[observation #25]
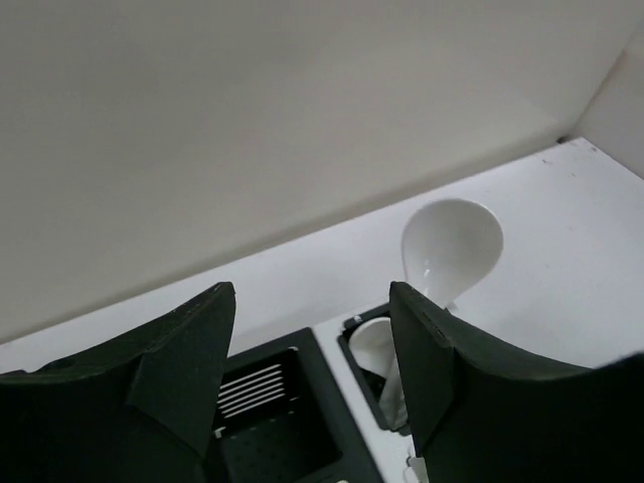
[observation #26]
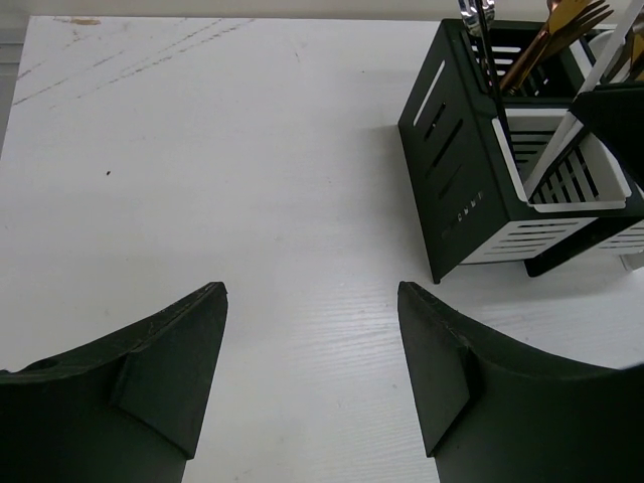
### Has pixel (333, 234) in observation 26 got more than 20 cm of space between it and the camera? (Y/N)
Y.

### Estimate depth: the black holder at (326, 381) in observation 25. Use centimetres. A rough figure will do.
26

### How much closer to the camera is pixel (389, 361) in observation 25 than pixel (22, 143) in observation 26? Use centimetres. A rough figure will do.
8

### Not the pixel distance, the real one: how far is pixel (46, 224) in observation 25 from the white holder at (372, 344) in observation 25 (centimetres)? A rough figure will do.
28

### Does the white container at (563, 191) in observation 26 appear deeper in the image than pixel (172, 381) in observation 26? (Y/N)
Y.

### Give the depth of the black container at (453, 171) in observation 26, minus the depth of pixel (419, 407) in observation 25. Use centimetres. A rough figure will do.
22

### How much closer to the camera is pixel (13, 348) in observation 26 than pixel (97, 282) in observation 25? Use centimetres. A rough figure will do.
10

